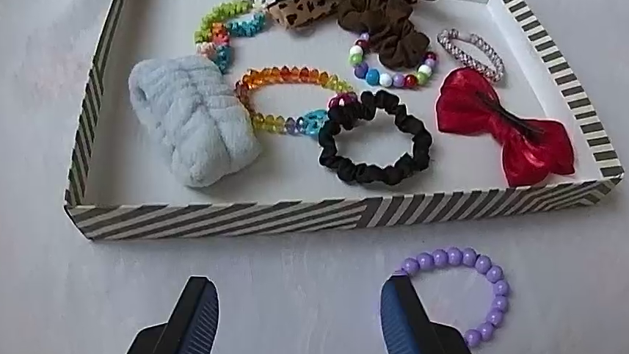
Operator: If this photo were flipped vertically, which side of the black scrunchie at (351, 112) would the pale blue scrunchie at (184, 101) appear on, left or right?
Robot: Left
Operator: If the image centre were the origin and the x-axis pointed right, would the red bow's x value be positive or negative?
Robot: Positive
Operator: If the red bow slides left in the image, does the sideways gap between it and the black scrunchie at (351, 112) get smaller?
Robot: Yes
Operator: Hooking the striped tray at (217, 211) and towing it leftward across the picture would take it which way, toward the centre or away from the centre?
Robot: Away from the centre
